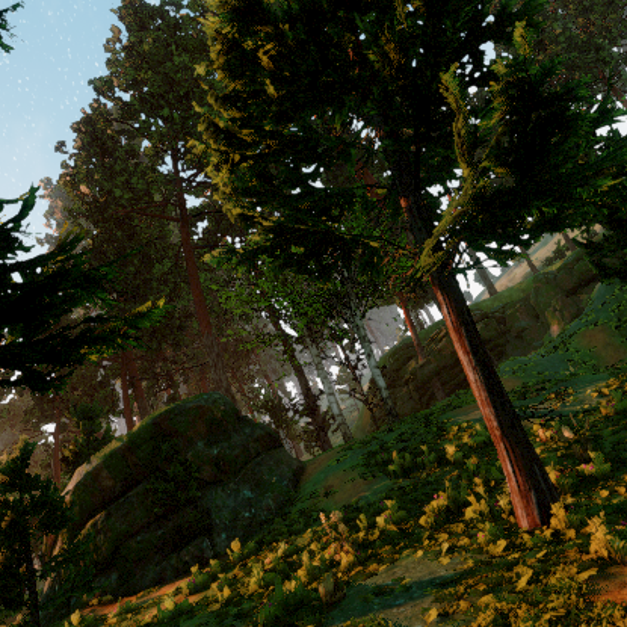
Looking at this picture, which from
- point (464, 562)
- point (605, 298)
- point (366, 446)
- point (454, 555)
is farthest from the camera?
point (605, 298)

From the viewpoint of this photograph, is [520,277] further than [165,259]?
Yes

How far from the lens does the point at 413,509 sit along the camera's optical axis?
33.5 ft

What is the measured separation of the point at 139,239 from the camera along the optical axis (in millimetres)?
37825

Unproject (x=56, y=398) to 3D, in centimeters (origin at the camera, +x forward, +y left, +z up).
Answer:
(4149, 2198, -705)

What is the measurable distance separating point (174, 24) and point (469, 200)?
139 ft

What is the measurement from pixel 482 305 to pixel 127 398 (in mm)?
32020

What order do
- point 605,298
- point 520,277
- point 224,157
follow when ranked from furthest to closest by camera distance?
point 520,277, point 605,298, point 224,157

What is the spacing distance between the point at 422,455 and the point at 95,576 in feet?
33.3

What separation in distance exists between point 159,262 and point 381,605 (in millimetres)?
34286

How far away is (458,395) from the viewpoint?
26.0m

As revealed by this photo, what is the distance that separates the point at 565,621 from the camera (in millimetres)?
3758

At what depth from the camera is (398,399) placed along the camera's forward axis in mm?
44650

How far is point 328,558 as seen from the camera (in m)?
8.72

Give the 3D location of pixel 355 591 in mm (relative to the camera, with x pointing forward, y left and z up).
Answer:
(6547, -526, -3510)

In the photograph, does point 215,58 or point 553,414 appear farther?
point 553,414

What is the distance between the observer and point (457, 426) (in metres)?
14.7

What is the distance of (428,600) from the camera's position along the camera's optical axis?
5347 mm

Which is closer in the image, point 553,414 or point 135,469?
point 553,414

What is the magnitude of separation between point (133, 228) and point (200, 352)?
1308 cm

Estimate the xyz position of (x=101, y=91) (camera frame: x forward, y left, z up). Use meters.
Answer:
(32.64, 15.06, 15.84)

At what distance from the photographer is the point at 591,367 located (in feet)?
83.4

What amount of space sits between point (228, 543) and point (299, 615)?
29.1ft
